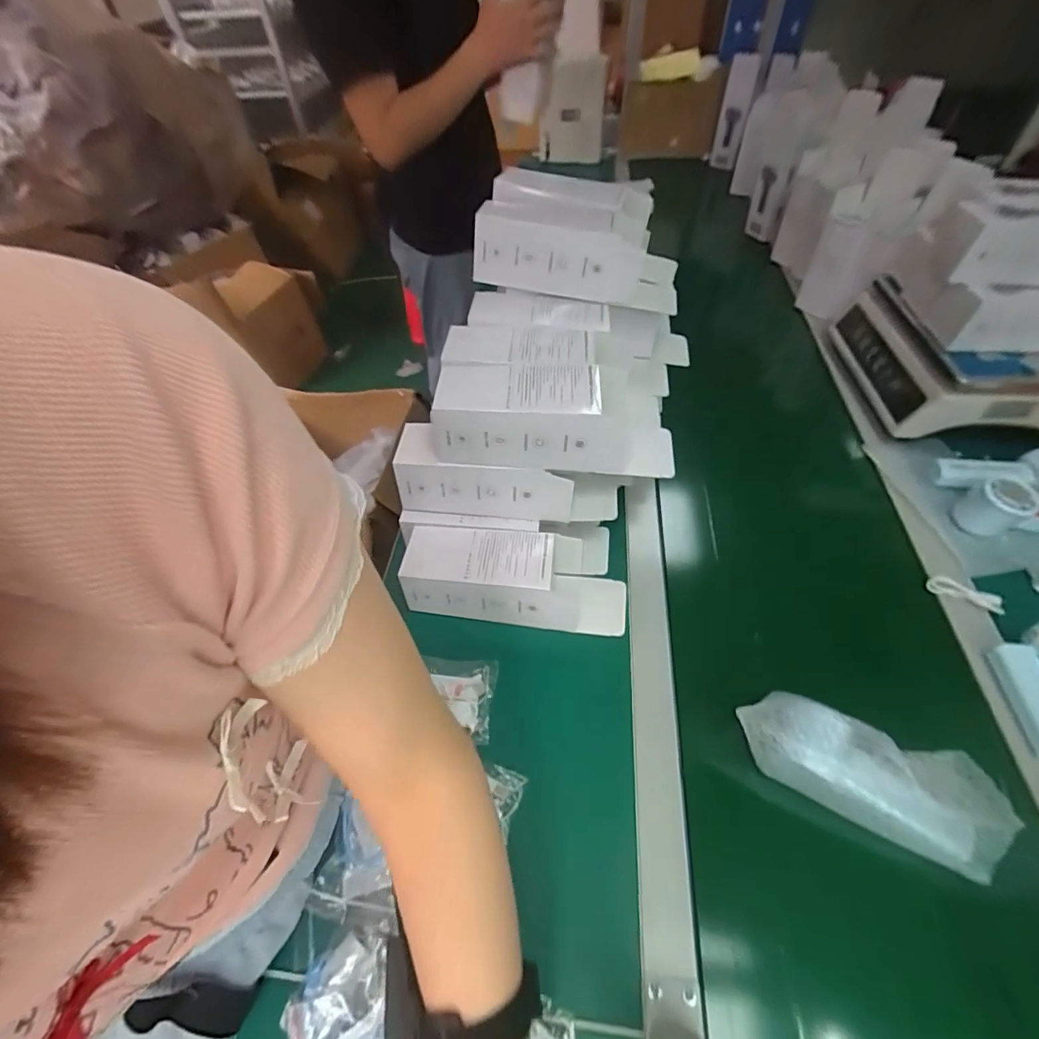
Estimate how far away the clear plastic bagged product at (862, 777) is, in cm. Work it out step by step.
Edges: (736, 708), (1013, 839)
Physical span ~ 26.3 cm
Span in the image = sqrt((1013 - 736)**2 + (839 - 708)**2) = 306 px
Focal length ~ 480 px
Depth = focal length * physical span / span in the image = 480 * 26.3 / 306 = 41.3 cm
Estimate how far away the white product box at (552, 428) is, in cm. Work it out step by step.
Edges: (431, 413), (669, 431)
Physical span ~ 24.9 cm
Span in the image = sqrt((669 - 431)**2 + (431 - 413)**2) = 239 px
Depth = focal length * physical span / span in the image = 480 * 24.9 / 239 = 50.0 cm
